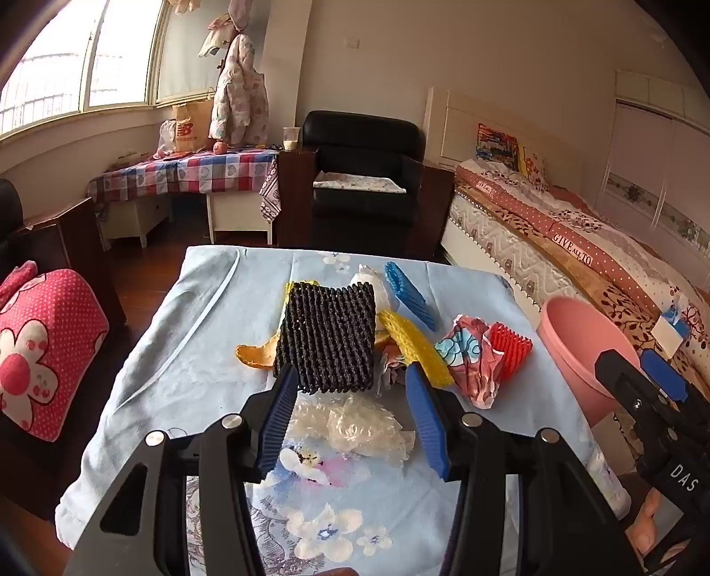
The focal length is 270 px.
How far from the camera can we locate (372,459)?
0.631ft

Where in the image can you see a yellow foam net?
(415,346)

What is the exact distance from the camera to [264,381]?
244 mm

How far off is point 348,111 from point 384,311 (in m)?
1.96

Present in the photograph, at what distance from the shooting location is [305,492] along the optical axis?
164mm

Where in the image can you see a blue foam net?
[408, 295]

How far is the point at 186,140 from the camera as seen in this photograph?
1.26 metres

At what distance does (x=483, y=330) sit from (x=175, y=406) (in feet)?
0.97

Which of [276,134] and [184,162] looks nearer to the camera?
[184,162]

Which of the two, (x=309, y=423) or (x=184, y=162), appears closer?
(x=309, y=423)

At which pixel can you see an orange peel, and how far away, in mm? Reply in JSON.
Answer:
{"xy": [255, 355], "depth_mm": 249}

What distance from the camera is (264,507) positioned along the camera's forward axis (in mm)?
147

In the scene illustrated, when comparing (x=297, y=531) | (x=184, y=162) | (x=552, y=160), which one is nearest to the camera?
(x=297, y=531)

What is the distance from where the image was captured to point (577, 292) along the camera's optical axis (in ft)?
2.01

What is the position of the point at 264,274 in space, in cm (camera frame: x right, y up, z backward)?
(-12.9, 3.9, -37.9)

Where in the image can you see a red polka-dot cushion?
(40,350)

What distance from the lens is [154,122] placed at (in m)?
1.42

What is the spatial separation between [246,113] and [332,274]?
1.50 metres

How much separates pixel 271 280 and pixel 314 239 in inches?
44.10

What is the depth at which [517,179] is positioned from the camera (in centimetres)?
132.8

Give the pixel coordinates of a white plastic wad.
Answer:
(366, 279)

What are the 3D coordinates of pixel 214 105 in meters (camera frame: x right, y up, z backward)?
(-0.829, 1.164, -1.158)

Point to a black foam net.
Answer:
(329, 339)
